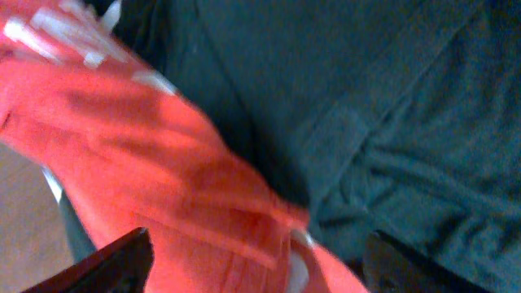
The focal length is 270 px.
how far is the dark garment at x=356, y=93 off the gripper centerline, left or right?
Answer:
right by 5.3 cm
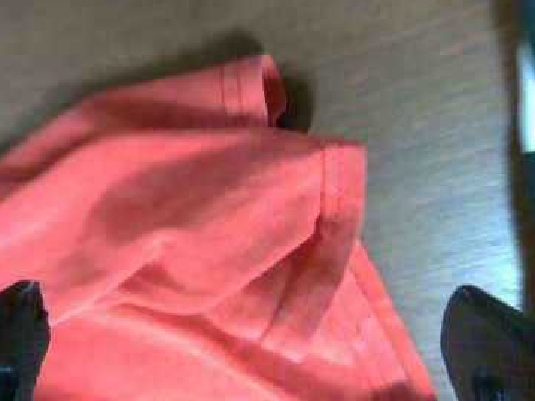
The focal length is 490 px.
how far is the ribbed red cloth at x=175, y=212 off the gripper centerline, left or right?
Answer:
left by 2.6 cm
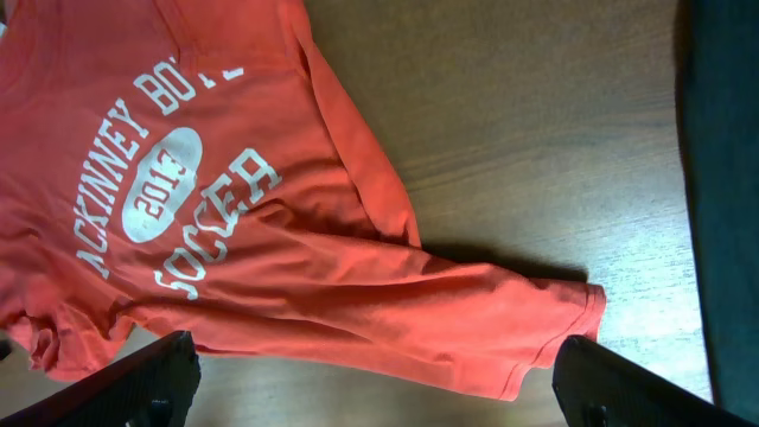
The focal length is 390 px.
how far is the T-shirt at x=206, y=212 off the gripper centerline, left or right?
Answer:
left by 17.0 cm
